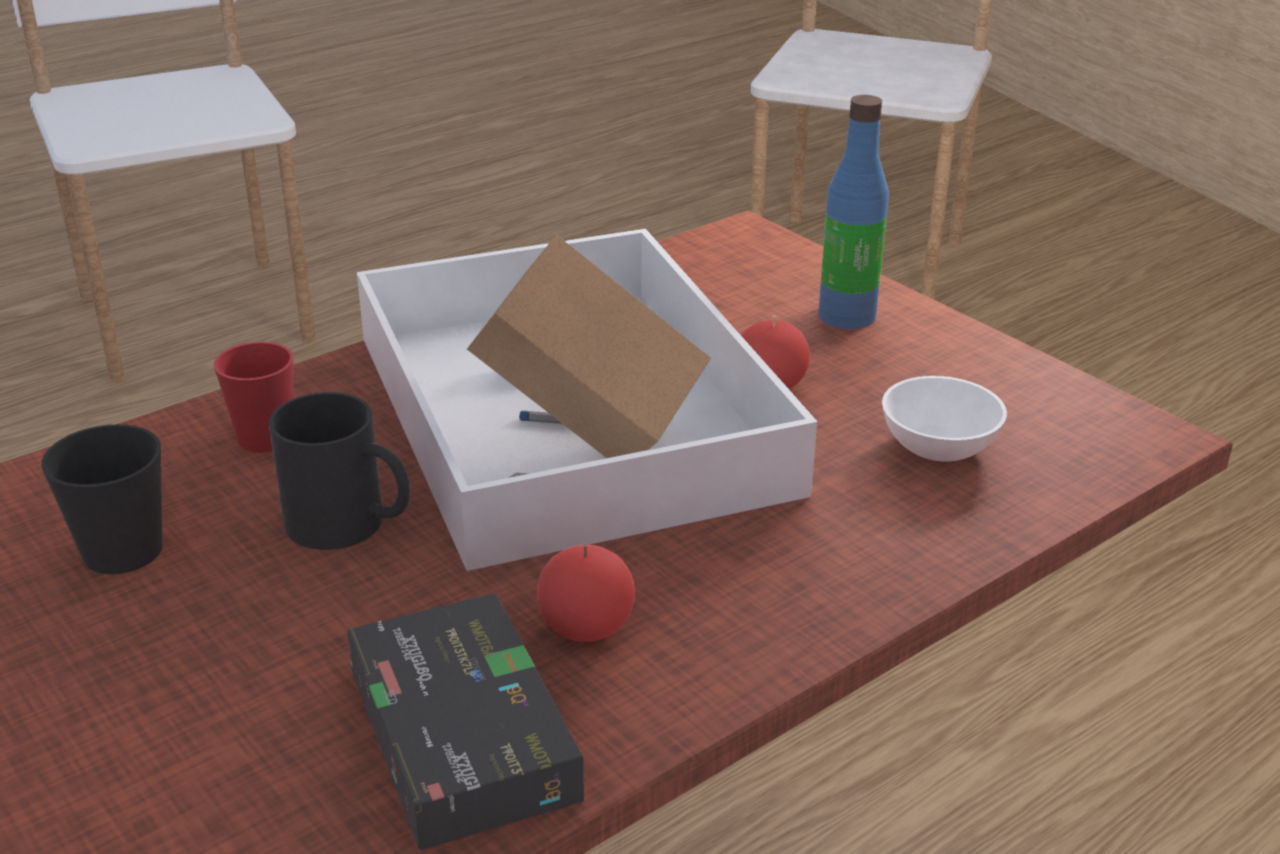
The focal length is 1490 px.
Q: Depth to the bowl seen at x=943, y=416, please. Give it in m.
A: 1.36 m.
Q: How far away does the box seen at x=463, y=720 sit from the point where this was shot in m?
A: 0.97 m.
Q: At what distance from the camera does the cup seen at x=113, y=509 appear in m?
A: 1.13 m.
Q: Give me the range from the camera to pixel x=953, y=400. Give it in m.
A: 1.36 m.
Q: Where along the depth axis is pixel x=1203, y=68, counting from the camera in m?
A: 3.63 m.
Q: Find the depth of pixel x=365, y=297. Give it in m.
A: 1.43 m.
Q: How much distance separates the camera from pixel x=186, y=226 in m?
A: 3.53 m.
